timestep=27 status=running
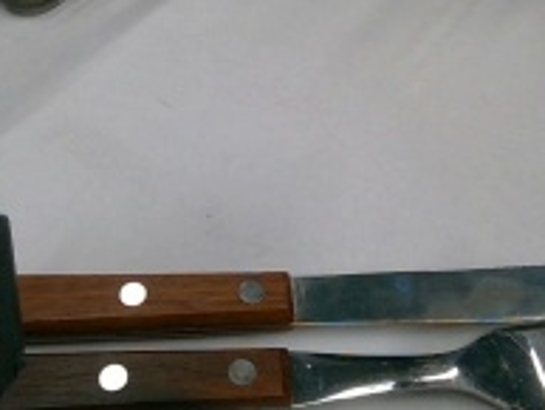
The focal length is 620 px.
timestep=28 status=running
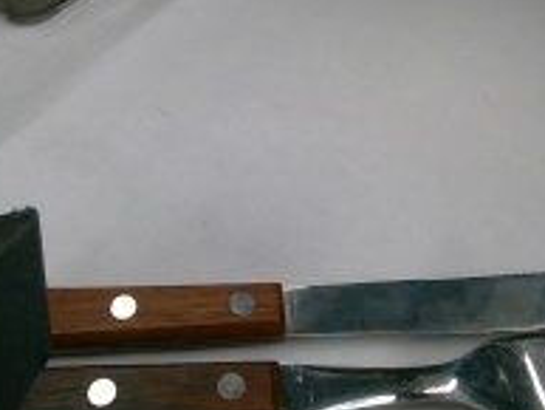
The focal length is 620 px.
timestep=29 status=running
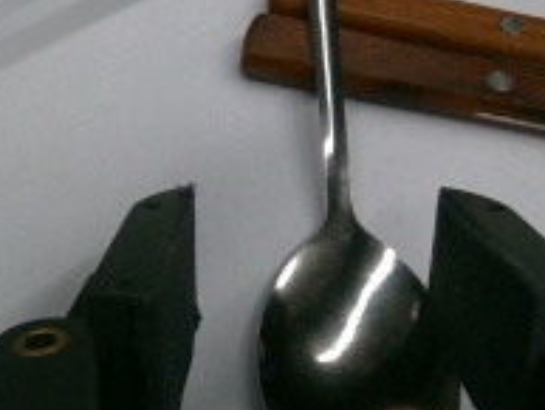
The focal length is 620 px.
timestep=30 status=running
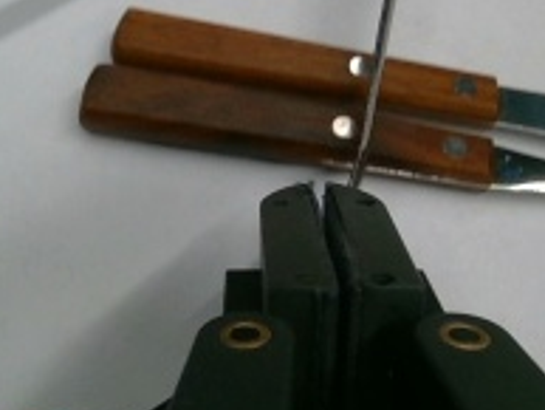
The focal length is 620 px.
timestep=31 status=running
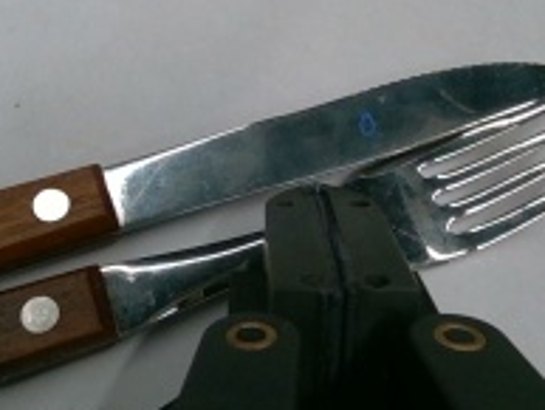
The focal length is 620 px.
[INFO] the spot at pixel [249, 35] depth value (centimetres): 13.5
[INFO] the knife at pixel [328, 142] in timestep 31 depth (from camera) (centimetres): 10.8
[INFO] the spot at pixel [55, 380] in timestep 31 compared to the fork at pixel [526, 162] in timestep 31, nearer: spot at pixel [55, 380] in timestep 31
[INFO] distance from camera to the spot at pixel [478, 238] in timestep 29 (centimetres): 8.3
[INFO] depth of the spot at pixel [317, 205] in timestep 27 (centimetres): 17.5
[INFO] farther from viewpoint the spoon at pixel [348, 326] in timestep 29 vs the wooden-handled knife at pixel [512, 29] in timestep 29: wooden-handled knife
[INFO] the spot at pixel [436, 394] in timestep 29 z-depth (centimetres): 11.0
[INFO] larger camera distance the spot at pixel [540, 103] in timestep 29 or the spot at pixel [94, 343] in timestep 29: spot at pixel [540, 103] in timestep 29
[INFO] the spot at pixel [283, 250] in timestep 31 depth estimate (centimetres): 8.4
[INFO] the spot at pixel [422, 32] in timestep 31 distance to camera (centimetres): 14.2
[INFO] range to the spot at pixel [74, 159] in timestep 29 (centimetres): 13.9
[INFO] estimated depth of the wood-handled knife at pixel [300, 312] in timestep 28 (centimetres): 14.6
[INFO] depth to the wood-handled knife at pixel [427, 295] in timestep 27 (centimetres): 15.3
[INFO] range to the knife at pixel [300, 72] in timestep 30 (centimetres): 15.2
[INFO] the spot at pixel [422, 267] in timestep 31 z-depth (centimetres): 10.8
